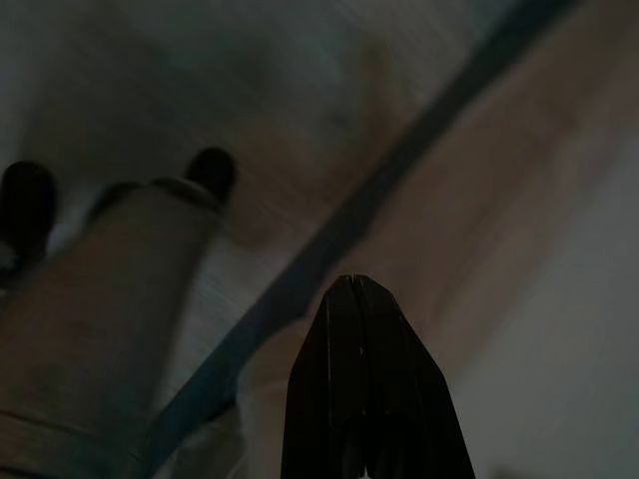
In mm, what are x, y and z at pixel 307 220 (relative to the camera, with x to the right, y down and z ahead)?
(-19, -24, 666)

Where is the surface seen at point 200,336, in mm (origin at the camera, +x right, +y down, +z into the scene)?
(-192, 166, 650)

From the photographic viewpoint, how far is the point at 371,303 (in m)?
0.089

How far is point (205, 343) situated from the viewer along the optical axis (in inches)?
25.70

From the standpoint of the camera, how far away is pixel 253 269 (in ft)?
2.153

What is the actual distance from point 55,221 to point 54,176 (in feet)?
0.218

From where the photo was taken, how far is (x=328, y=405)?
67 millimetres

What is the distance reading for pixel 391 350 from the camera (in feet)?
0.252

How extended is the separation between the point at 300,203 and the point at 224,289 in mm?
186

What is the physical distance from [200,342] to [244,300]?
0.098 m

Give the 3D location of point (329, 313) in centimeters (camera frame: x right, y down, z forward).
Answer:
(0.2, 1.7, 8.6)

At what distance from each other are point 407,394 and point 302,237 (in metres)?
0.603

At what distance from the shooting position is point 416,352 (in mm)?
78

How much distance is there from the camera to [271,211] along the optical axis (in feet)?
2.125

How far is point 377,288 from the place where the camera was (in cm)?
9.6

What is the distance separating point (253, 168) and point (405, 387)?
0.589 metres

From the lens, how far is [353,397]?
68 millimetres
